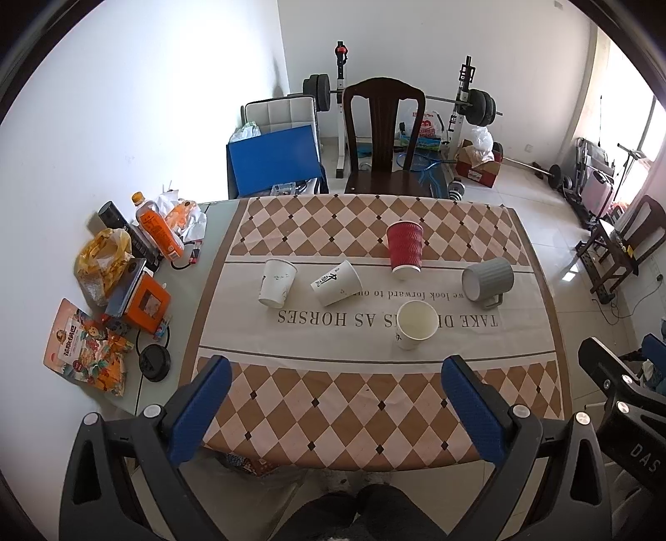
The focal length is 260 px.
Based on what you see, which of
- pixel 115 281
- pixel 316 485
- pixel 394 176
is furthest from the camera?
pixel 394 176

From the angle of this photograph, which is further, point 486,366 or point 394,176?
point 394,176

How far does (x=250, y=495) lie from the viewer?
2.094 feet

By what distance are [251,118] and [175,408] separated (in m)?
1.53

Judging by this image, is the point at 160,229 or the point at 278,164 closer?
the point at 160,229

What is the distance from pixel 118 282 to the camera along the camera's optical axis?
1.505ft

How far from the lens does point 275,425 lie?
0.41 m

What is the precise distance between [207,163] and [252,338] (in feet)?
2.85

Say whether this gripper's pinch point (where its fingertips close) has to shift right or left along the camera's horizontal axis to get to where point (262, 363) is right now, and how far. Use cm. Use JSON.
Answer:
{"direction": "left", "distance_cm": 14.5}

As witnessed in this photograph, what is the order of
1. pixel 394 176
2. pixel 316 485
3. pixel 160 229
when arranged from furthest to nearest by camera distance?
pixel 394 176 → pixel 316 485 → pixel 160 229

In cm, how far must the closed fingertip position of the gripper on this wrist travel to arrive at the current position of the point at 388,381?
37.0

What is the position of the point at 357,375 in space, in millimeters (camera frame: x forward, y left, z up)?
(462, -45, -177)

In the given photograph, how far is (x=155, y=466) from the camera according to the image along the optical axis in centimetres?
4.3

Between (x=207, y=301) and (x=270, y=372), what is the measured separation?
0.803 ft

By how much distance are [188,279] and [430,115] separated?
6.687 feet

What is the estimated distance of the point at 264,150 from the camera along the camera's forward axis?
1133 mm

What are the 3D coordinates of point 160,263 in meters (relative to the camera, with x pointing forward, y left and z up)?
(0.647, 0.527, 0.056)

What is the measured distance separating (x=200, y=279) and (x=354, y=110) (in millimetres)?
2128

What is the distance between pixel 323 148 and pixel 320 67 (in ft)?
2.77

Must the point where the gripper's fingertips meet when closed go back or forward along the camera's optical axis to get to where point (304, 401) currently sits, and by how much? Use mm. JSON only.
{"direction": "forward", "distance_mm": 308}

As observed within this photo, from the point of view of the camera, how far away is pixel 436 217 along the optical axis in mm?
675

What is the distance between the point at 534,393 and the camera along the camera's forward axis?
1.290ft

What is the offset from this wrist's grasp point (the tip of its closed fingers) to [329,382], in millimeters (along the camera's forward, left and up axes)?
(327, 8, -155)

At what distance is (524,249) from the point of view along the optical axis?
60.2 centimetres

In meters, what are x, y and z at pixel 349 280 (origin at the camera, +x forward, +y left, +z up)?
(0.504, -0.030, 0.003)

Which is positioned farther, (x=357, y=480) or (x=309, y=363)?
(x=357, y=480)

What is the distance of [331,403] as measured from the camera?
1.425ft
